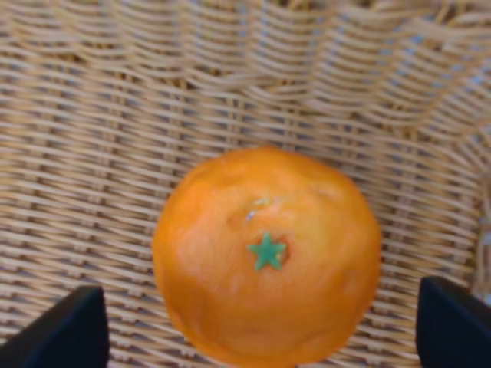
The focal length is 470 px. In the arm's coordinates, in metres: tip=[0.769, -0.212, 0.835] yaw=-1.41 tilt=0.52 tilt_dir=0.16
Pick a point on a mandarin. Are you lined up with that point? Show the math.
Mandarin: at (268, 257)
Where the gripper would land: (254, 296)
Error right in the image ≈ 0.005 m
Error up in the image ≈ 0.011 m
Image right, in the arm's axes = (cos(yaw), sin(yaw)) = (cos(-1.41), sin(-1.41)) = (0.160, -0.987)
Image up, in the arm's axes = (-sin(yaw), cos(yaw)) = (0.987, 0.160)
Move = error right × image right + error up × image up = 0.005 × (0.160, -0.987) + 0.011 × (0.987, 0.160) = (0.012, -0.003) m
Target = tip + move = (0.769, -0.212) + (0.012, -0.003) = (0.781, -0.215) m
Length of the move = √(0.012² + (-0.003)²) = 0.012 m
Lined up (within 0.02 m)? 0.012 < 0.02, so yes
